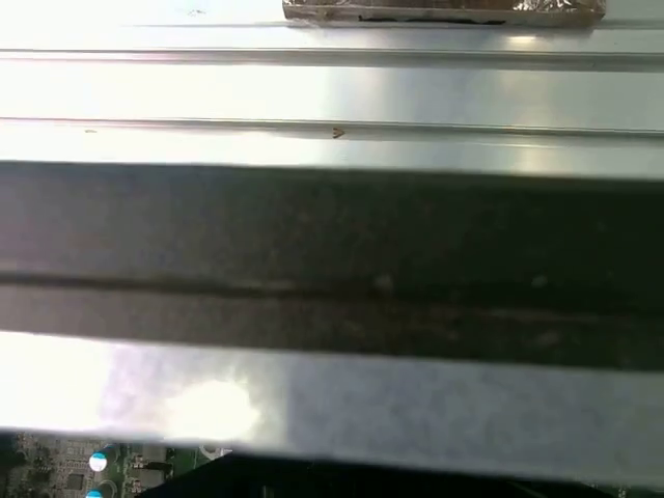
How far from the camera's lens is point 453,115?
0.197 meters

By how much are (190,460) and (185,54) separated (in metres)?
0.196

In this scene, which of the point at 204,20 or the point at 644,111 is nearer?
the point at 644,111

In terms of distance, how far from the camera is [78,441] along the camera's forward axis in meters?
0.176

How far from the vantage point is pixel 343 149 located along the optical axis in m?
0.200

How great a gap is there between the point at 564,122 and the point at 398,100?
7.9 cm

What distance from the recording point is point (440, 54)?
202 millimetres

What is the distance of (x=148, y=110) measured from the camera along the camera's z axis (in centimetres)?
21.0

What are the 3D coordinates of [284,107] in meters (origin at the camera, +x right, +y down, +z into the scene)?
(-0.022, -0.073, 0.205)

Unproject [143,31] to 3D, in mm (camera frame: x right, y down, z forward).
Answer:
(-98, -117, 215)

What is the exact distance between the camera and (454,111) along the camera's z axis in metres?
0.198

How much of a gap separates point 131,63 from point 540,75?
207 mm

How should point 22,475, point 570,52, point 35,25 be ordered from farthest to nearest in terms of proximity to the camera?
point 35,25 > point 570,52 > point 22,475

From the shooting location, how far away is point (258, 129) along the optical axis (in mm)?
205

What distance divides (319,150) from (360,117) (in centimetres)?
2.6

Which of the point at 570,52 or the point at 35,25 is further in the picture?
the point at 35,25

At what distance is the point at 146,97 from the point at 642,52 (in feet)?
0.802

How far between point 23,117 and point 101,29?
2.45 inches

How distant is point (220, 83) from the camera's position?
20.9cm

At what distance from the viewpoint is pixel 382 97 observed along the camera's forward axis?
202 millimetres

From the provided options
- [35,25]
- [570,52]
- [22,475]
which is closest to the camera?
[22,475]

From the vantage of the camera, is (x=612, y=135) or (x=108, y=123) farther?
(x=108, y=123)

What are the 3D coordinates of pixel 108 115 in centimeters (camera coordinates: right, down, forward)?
(-11.5, -7.2, 21.1)
